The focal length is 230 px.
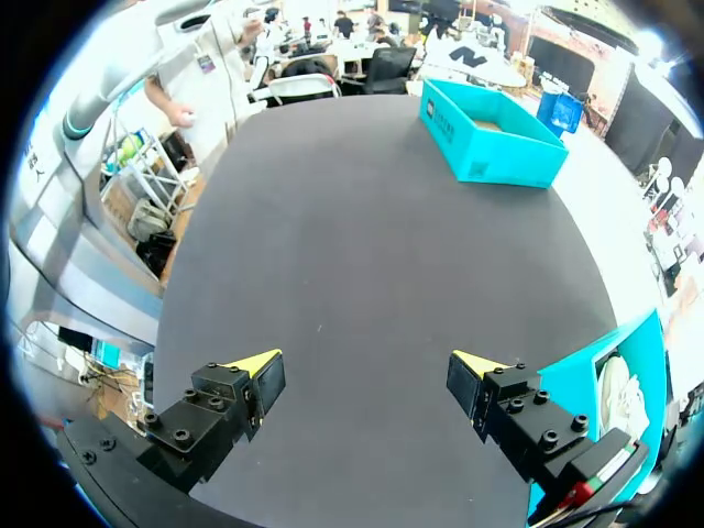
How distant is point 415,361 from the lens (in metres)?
0.292

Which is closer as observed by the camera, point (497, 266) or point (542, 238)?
point (497, 266)

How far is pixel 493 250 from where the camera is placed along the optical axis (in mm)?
374

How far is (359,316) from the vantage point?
32.5cm

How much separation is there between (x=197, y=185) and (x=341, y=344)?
7.655ft

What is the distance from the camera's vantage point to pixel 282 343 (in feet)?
1.004

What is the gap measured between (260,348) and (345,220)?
25.9cm

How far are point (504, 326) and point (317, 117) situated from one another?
779 mm

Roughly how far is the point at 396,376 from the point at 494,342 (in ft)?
0.509

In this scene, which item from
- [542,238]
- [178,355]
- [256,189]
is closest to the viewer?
[178,355]

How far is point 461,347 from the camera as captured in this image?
0.298 m

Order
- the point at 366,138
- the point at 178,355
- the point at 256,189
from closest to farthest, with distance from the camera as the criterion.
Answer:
the point at 178,355 → the point at 256,189 → the point at 366,138

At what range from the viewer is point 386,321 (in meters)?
0.320

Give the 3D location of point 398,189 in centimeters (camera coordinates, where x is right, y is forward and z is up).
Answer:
(6.4, 44.5, 16.3)

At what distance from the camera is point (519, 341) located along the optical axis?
0.965 feet

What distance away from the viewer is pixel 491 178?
0.447 metres

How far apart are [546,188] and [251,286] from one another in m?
0.737

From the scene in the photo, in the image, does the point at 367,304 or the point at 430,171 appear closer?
the point at 367,304

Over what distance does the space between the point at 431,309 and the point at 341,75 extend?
1939 millimetres

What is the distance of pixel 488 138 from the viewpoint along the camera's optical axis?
35.0cm

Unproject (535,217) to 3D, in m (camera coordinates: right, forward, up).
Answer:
(0.380, 0.414, 0.121)

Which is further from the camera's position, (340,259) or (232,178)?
(232,178)

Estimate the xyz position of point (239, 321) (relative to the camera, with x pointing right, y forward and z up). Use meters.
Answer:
(-0.202, 0.321, -0.081)
